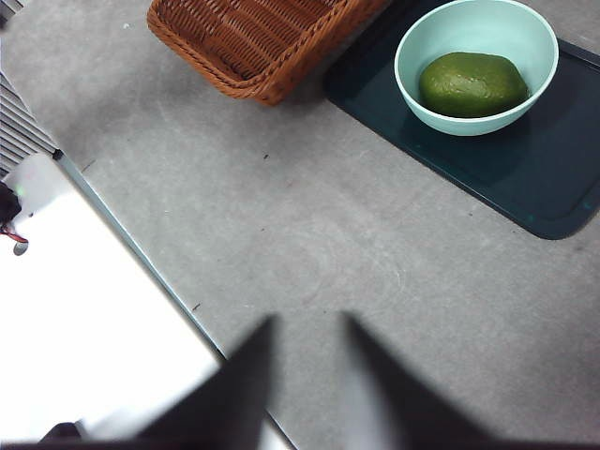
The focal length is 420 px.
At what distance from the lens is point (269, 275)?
1.214 ft

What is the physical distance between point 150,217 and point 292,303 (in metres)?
0.177

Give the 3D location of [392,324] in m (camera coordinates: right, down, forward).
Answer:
(0.066, 0.079, 0.330)

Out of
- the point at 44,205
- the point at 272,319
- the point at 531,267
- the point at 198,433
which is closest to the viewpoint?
the point at 198,433

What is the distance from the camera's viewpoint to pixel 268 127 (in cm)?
42.9

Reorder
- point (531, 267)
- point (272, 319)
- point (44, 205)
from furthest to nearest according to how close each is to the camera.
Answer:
point (44, 205) → point (272, 319) → point (531, 267)

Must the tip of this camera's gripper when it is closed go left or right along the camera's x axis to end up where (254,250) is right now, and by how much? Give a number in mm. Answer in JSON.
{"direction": "left", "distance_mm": 49}

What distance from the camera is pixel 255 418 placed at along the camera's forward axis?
0.326 feet

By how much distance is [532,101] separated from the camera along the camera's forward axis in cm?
30.6

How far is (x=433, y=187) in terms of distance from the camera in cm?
36.2

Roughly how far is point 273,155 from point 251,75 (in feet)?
0.323

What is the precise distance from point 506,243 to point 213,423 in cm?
31.2

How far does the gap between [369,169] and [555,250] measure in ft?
0.527

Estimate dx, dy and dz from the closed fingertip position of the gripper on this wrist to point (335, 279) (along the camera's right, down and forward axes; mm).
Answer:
(22, 18, 231)

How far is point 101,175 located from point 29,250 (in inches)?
4.19

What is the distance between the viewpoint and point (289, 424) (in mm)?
324

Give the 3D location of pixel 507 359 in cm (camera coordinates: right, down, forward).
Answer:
(14.2, 9.7, 30.2)

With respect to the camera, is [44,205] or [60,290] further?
[44,205]

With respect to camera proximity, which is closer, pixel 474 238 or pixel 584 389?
pixel 584 389

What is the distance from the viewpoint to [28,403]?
38.2 cm

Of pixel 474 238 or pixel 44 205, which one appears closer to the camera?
pixel 474 238

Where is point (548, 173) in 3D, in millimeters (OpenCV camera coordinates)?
(192, -40, 339)

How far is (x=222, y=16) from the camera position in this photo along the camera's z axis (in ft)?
1.595

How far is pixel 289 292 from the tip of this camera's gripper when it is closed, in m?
0.239

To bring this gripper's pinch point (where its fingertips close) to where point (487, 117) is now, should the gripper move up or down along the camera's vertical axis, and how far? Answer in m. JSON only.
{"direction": "up", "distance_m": 0.107}

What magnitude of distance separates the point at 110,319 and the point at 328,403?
216mm

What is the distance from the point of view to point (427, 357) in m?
0.315
